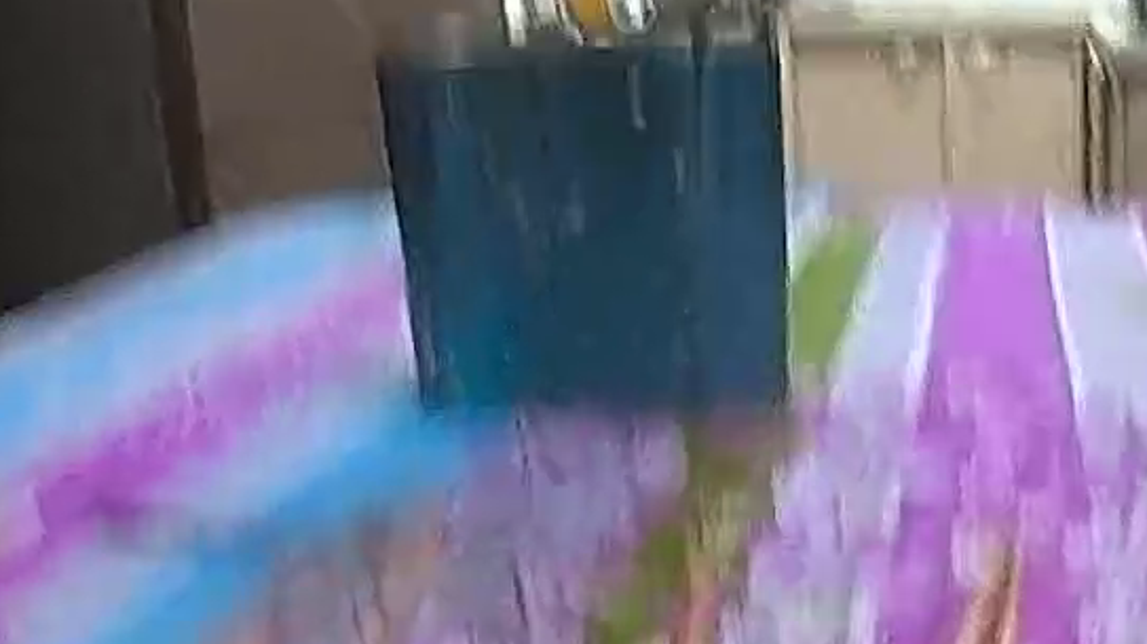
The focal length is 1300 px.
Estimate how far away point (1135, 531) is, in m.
0.361
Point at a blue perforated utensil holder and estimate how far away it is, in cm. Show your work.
Location: (598, 239)
Endpoints: (402, 236), (784, 220)
Apparent size = sqrt((784 - 402)^2 + (236 - 220)^2) = 382 px
Physical size ≈ 14.0 cm
Distance from the camera = focal length * physical size / apparent size = 1300 * 14.0 / 382 = 47.6 cm
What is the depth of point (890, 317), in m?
0.584
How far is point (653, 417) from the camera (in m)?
0.470
